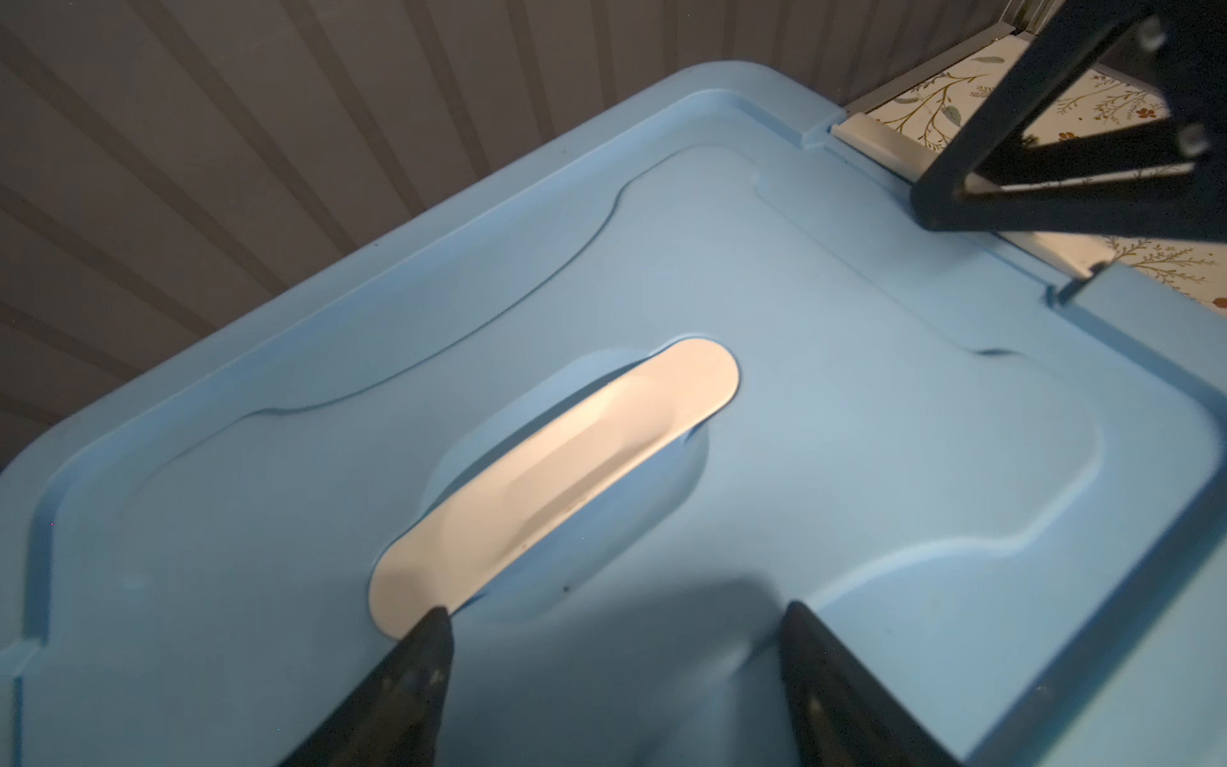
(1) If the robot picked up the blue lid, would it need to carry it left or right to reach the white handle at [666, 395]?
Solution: left
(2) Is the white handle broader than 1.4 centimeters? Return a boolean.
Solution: true
